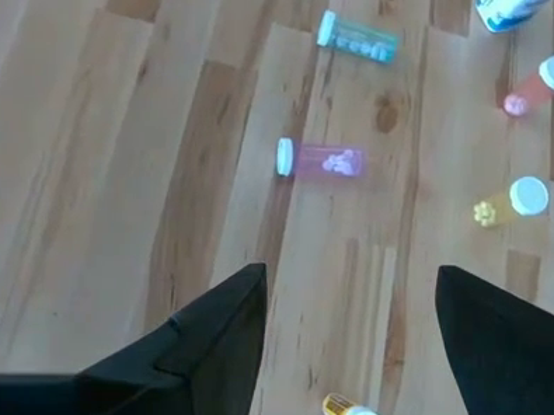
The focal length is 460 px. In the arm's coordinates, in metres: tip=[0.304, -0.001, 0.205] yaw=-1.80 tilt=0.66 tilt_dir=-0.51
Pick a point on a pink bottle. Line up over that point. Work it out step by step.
Pink bottle: at (319, 163)
Spot straight below the gripper: (269, 323)
Gap right in the image ≈ 0.035 m
Gap up in the image ≈ 0.121 m
Image right, in the arm's axes = (cos(yaw), sin(yaw)) = (cos(-1.80), sin(-1.80)) = (-0.227, -0.974)
Image up, in the arm's axes = (-sin(yaw), cos(yaw)) = (0.974, -0.227)
Move = gap right · image right + gap up · image up = 0.035 · (-0.227, -0.974) + 0.121 · (0.974, -0.227) = (0.110, -0.062) m
Target = tip + move = (0.304, -0.001) + (0.110, -0.062) = (0.414, -0.063) m
Length of the move = √(0.110² + (-0.062)²) = 0.126 m
Already lined up (within 0.02 m)? 0.126 ≥ 0.02, so no
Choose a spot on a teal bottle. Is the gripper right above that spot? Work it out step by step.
Teal bottle: at (356, 38)
Spot straight below the gripper: (269, 323)
Gap right in the image ≈ 0.064 m
Gap up in the image ≈ 0.227 m
Image right, in the arm's axes = (cos(yaw), sin(yaw)) = (cos(-1.80), sin(-1.80)) = (-0.227, -0.974)
Image up, in the arm's axes = (-sin(yaw), cos(yaw)) = (0.974, -0.227)
Move = gap right · image right + gap up · image up = 0.064 · (-0.227, -0.974) + 0.227 · (0.974, -0.227) = (0.207, -0.114) m
Target = tip + move = (0.304, -0.001) + (0.207, -0.114) = (0.511, -0.115) m
Length of the move = √(0.207² + (-0.114)²) = 0.236 m
Lined up (within 0.02 m)? 0.236 ≥ 0.02, so no
